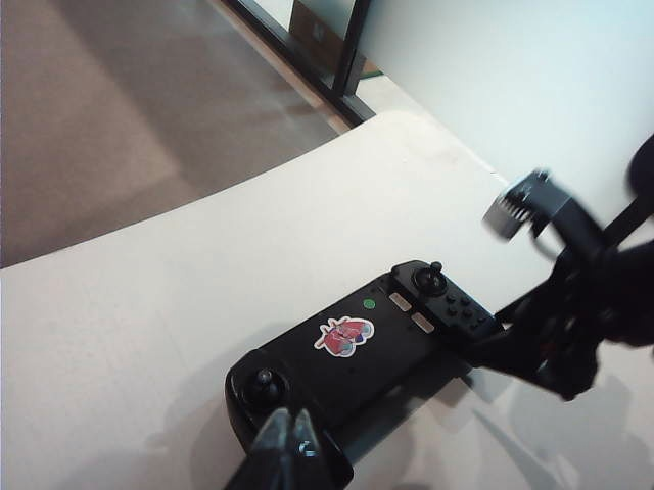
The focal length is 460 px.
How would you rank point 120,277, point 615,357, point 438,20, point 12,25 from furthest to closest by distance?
1. point 12,25
2. point 438,20
3. point 615,357
4. point 120,277

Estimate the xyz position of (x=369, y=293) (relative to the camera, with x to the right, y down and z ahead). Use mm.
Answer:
(29, 40, 397)

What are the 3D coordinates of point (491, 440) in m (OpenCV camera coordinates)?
(0.122, 0.153, 0.368)

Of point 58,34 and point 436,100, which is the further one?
point 58,34

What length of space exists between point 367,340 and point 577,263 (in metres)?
0.158

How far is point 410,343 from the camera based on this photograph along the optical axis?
1.208 feet

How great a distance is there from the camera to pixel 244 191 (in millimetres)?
470

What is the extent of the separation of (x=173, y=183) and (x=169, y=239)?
1096 mm

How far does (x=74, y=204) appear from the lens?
1295 mm

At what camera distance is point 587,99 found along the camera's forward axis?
1096 millimetres

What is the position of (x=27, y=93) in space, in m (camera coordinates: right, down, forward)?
(-1.004, -0.499, 1.512)

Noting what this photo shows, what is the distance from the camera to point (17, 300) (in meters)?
0.344

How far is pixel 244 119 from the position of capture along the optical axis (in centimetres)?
170.4

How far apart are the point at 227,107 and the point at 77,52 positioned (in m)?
0.577

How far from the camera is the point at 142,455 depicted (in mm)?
303

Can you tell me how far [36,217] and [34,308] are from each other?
1074 millimetres

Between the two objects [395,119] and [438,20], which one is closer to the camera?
[395,119]

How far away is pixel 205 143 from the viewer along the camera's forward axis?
1.578 m

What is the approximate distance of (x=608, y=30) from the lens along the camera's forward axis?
100.4 cm

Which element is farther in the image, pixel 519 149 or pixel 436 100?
pixel 436 100

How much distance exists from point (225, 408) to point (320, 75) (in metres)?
1.784

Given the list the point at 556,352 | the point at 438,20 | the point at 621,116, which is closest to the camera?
the point at 556,352

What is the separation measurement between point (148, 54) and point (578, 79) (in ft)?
4.969
